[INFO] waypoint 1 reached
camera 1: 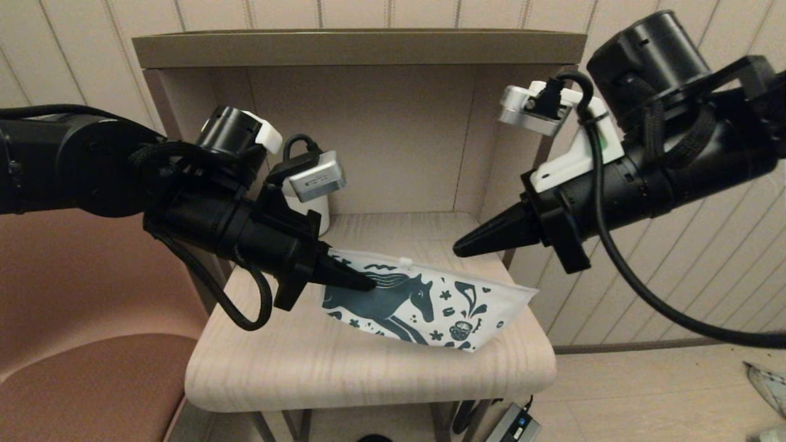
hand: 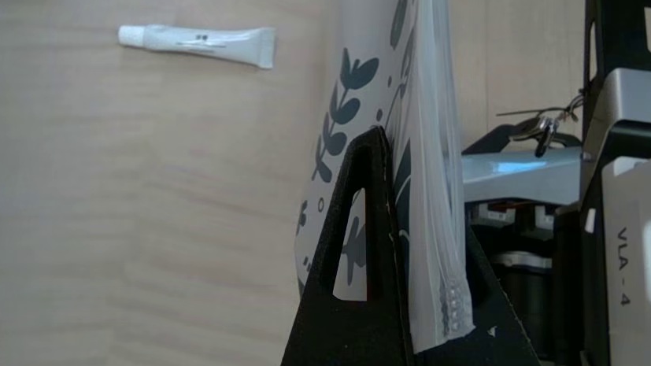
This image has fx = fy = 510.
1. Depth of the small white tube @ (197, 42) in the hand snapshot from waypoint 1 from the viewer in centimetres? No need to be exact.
roughly 25 cm
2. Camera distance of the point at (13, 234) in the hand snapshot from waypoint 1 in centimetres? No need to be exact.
roughly 23 cm
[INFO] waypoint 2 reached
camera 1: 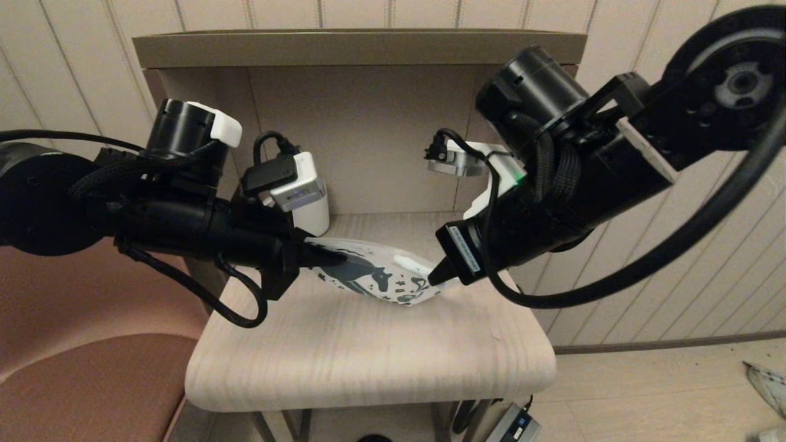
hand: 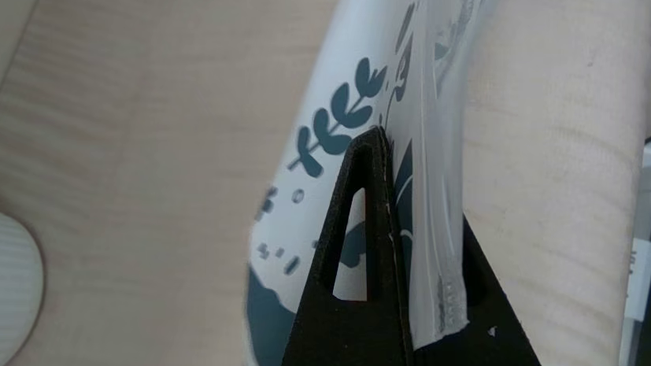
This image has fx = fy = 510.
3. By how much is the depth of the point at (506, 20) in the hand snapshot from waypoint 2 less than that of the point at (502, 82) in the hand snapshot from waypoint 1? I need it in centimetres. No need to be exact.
85 cm
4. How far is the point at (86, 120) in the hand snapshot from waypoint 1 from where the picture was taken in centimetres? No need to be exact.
roughly 24 cm
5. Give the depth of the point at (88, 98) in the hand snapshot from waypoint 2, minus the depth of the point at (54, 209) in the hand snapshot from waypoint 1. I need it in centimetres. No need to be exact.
7 cm
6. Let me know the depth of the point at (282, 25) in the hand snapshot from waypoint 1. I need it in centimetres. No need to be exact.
roughly 27 cm
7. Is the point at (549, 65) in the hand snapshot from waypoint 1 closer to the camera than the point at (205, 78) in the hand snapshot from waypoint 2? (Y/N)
N
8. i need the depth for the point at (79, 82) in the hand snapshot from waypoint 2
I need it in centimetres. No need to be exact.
roughly 30 cm
